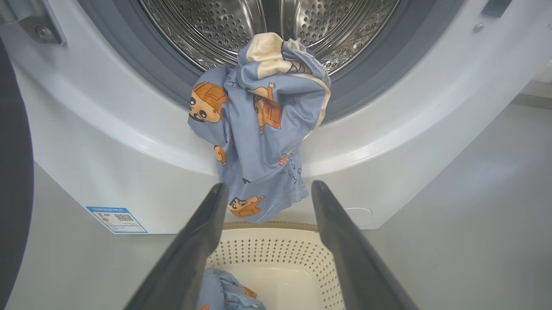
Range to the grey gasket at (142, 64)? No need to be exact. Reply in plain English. From where the picture was taken, the grey gasket at (142, 64) is about 20 cm away.
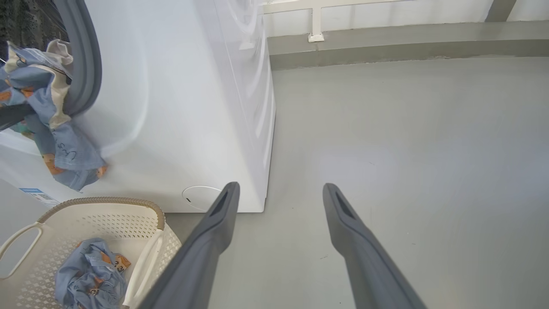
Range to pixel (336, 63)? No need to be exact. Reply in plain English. From where the picture was taken, pixel (336, 63) is about 91 cm away.
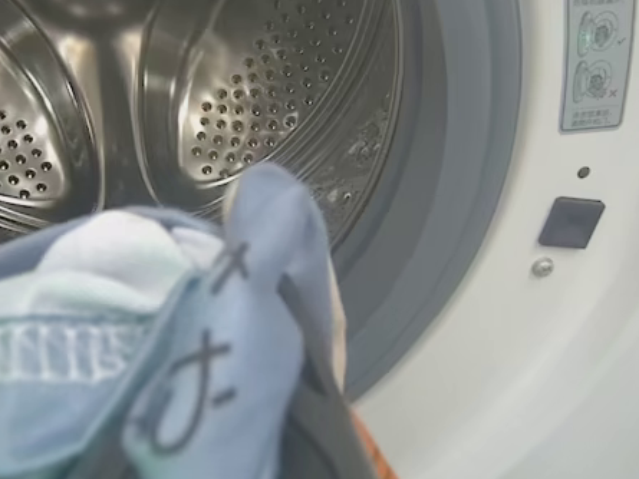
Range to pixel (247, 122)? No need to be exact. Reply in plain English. From where the picture was taken, pixel (247, 122) is about 59 cm away.
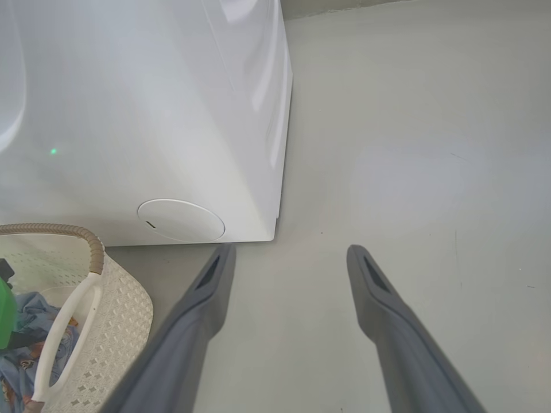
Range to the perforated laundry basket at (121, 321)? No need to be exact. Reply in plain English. From where the picture was taken, the perforated laundry basket at (121, 321) is about 31 cm away.
